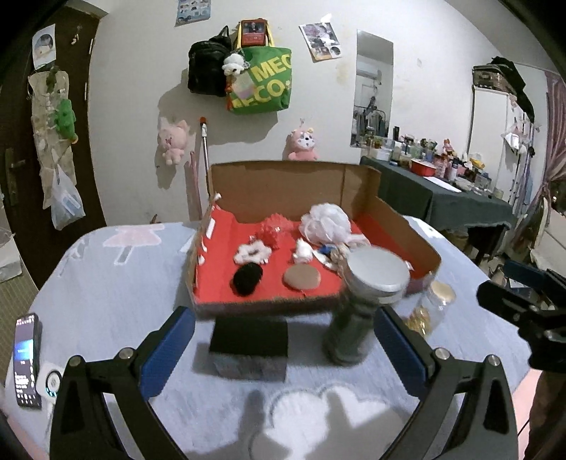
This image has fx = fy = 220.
Looking through the camera, the small gold-lidded jar at pixel (430,308) is about 207 mm away.
The camera is separated from the cardboard box at pixel (289,173) by 430 mm.
Depth-wise, the black scrunchie at pixel (247,280) exceeds the silver lid at pixel (368,293) by 132 mm.
Looking through the camera, the spot at (337,155) is about 1286 mm away.
When the red pouf at pixel (273,230) and the black block at pixel (250,341) are compared by camera distance, the farther is the red pouf.
From where the picture was taken, the white scrunchie at pixel (252,251) is about 364 mm away.
Relative to the camera, the white bath pouf at pixel (325,219) sits at a depth of 388 mm.
